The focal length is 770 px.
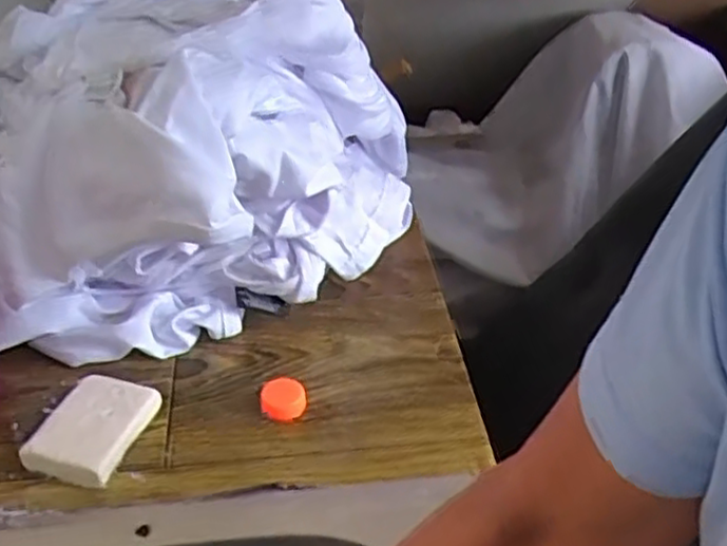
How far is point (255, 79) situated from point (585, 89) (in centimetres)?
85.7

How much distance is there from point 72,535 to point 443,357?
0.291 metres

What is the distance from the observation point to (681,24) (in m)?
1.400

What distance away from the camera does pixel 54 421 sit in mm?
514

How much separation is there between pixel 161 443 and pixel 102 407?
0.157 ft

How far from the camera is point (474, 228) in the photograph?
1286mm

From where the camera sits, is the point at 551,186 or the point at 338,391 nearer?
the point at 338,391

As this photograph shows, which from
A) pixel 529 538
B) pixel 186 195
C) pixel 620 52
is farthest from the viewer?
pixel 620 52

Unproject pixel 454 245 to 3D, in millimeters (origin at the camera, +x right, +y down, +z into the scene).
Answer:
(151, -46, 1285)

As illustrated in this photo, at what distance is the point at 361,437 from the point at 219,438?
0.320 feet

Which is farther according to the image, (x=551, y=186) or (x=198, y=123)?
(x=551, y=186)

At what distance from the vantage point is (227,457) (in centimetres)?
51.7

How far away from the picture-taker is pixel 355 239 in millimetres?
638

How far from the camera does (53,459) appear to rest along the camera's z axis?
0.494 metres

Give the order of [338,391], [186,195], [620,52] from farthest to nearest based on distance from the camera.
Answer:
[620,52], [338,391], [186,195]

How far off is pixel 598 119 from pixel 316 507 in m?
0.972

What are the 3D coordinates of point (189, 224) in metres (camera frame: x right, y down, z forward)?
(-0.107, -0.030, 0.475)

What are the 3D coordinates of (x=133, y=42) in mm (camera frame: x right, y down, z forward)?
(-171, -171, 575)

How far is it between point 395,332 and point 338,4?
0.261 metres

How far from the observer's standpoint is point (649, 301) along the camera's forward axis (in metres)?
0.269

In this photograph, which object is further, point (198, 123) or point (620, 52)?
point (620, 52)

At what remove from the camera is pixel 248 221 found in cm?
51.3

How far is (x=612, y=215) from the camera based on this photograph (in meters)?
1.072
